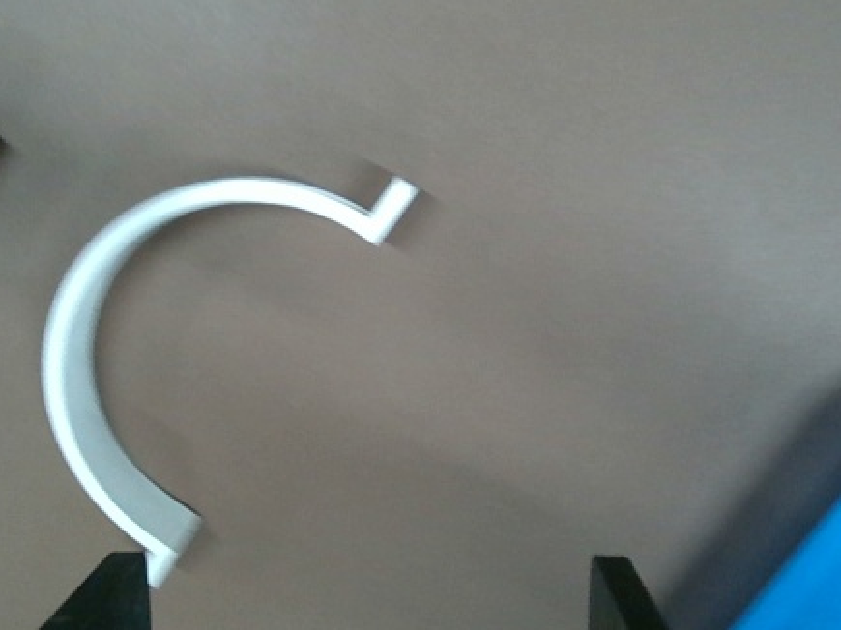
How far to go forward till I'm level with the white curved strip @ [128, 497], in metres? 0.143 m
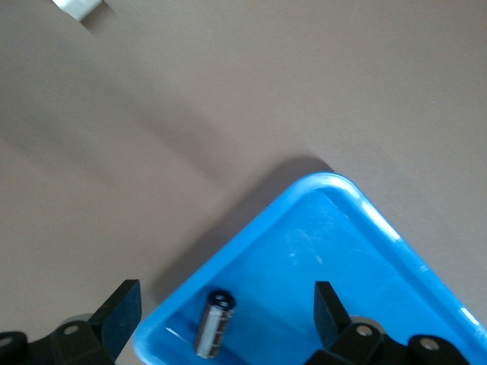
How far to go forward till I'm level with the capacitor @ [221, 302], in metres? 0.112 m
